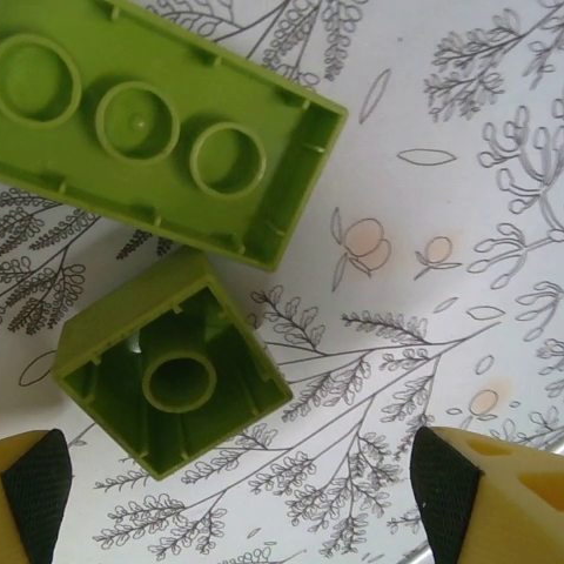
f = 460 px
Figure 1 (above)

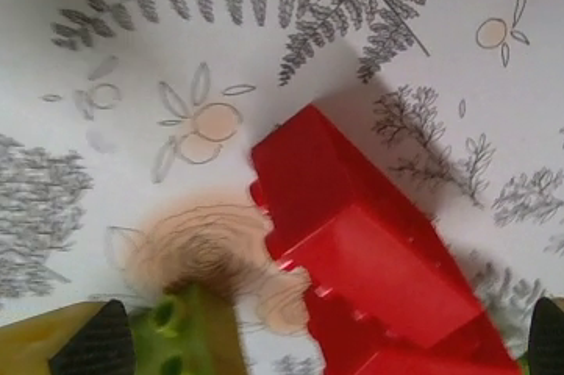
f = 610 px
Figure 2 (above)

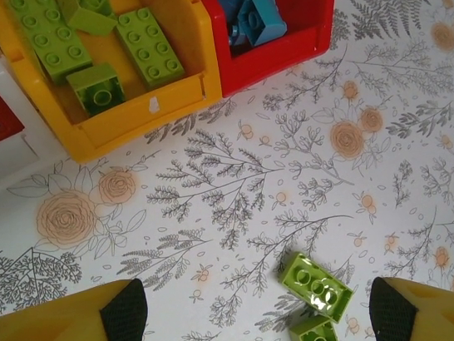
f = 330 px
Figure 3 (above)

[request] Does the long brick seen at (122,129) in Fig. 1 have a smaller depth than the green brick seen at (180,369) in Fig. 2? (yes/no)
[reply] Yes
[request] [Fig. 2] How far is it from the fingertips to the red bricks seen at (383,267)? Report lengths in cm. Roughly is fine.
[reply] 4 centimetres
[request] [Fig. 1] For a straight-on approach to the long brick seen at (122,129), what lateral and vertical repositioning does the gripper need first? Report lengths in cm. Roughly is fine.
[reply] Left by 2 centimetres; up by 6 centimetres
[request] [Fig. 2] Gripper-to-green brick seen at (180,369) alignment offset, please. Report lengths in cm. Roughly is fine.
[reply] Left by 4 centimetres; down by 5 centimetres
